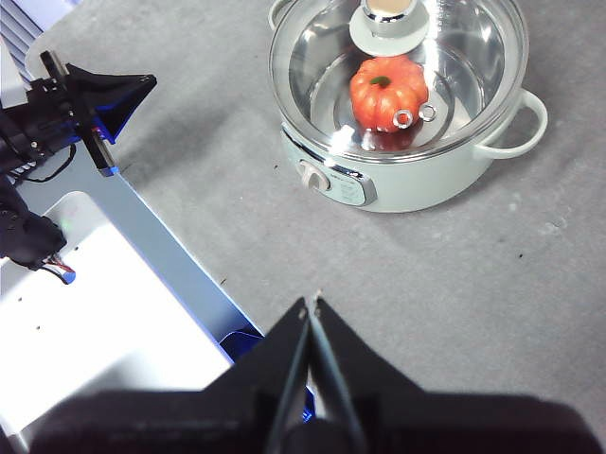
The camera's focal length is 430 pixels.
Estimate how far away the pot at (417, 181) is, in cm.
38.5
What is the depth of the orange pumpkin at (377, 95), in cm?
43.6
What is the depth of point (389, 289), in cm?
46.3
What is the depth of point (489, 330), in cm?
43.0
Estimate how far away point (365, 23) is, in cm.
37.7
